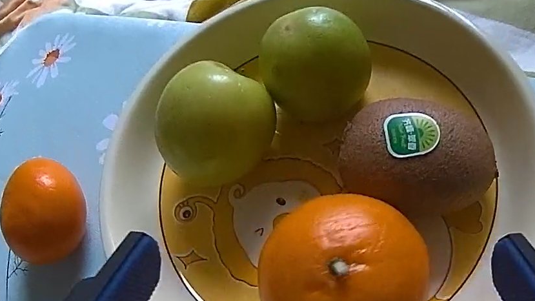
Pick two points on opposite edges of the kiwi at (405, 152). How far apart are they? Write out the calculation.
True size ≈ 6.3 cm
Opposite edges: (344, 132), (492, 182)
Size in pixels = √((492 - 344)² + (182 - 132)²) = 156 px
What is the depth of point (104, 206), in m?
0.155
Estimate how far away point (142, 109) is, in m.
0.186
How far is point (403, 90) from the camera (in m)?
0.198
